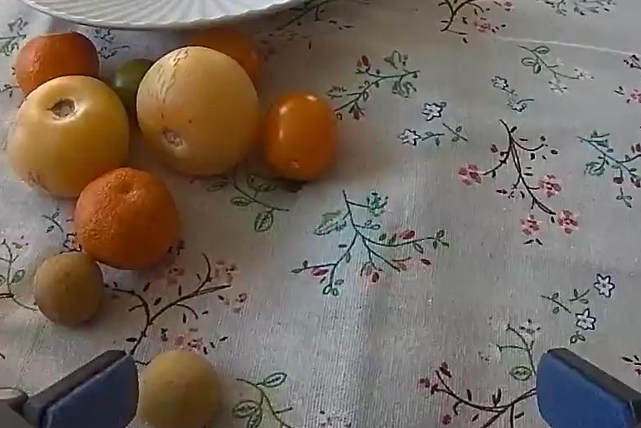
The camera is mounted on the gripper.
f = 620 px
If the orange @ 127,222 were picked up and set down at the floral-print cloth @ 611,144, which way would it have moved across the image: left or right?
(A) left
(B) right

B

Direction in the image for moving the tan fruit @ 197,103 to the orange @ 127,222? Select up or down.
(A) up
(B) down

B

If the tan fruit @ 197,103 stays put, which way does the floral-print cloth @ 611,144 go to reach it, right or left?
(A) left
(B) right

A

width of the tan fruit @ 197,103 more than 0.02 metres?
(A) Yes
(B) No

A

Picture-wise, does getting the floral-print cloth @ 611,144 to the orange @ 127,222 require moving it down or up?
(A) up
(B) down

B

